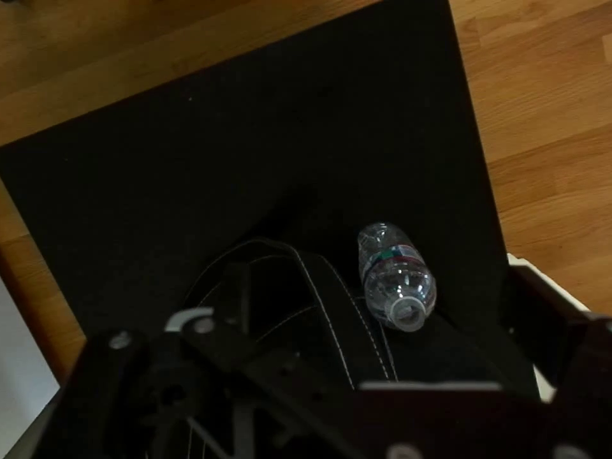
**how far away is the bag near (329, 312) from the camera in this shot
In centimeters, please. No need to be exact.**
around 37 centimeters

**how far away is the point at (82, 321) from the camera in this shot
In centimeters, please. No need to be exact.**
around 60 centimeters

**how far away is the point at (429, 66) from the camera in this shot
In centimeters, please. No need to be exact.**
around 51 centimeters

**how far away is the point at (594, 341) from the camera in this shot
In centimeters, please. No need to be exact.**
around 11 centimeters

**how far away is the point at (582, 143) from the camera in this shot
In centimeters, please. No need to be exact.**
around 97 centimeters

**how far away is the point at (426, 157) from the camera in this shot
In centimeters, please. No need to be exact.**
around 54 centimeters

